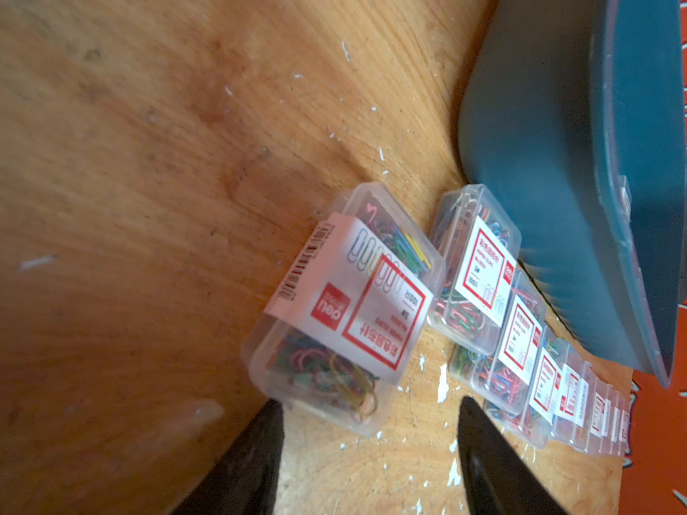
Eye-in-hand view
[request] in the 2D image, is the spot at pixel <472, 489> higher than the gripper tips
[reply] No
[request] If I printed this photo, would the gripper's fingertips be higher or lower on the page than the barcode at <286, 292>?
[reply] Lower
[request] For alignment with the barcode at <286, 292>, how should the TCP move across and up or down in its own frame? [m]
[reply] Left 0.026 m and up 0.037 m
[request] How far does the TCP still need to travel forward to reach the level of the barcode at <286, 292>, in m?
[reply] 0.011 m
